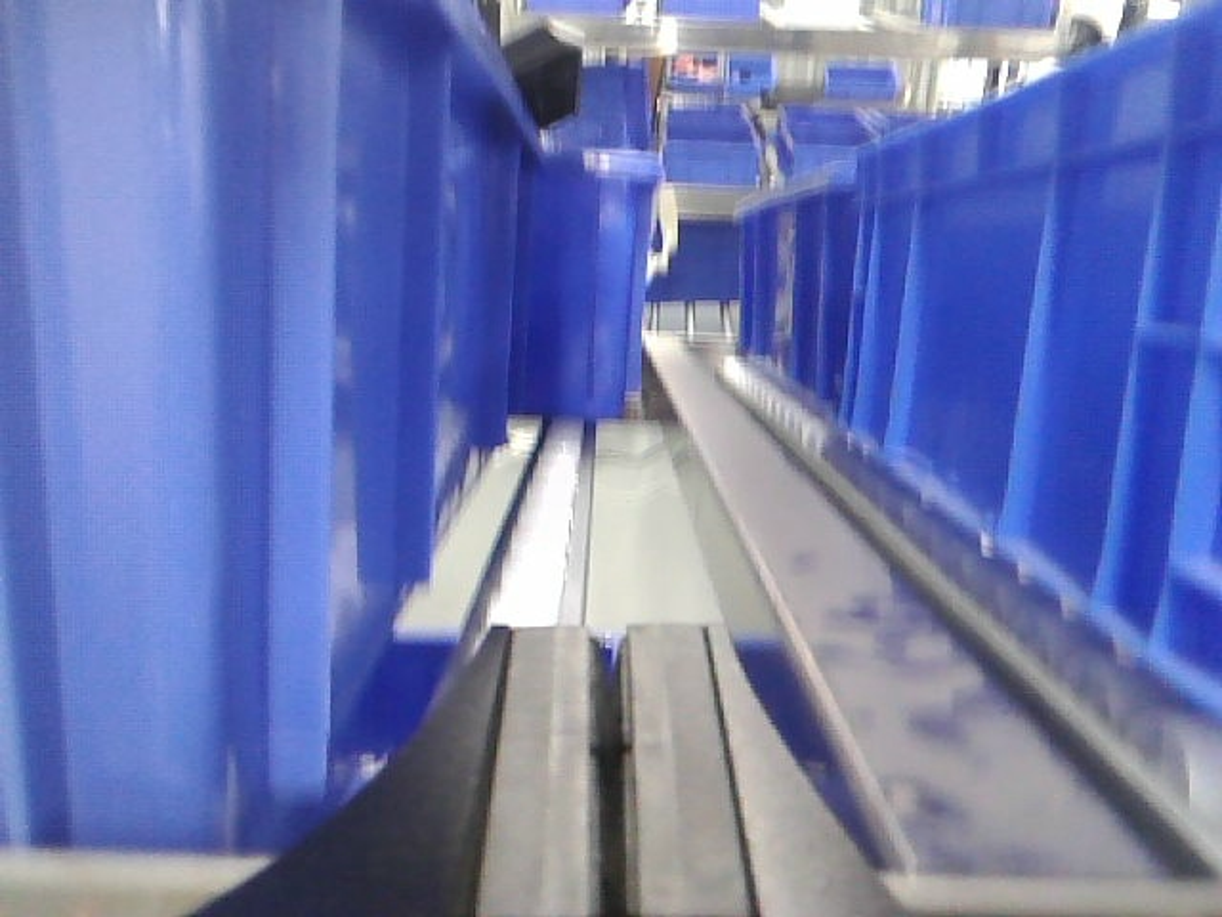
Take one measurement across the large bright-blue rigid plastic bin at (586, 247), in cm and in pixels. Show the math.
Actual size ≈ 18.2 cm
Endpoints: (571, 415), (595, 149)
Size in pixels = sqrt((595 - 571)^2 + (415 - 149)^2) = 267 px
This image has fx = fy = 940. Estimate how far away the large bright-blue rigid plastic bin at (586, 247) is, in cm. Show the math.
Distance from the camera = focal length * actual size / size in pixels = 940 * 18.2 / 267 = 64.1 cm
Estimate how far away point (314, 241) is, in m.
0.17
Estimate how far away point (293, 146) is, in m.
0.17
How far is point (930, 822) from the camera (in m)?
0.20
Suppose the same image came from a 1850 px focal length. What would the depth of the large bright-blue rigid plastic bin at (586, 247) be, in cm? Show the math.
Distance from the camera = focal length * actual size / size in pixels = 1850 * 18.2 / 267 = 126.1 cm
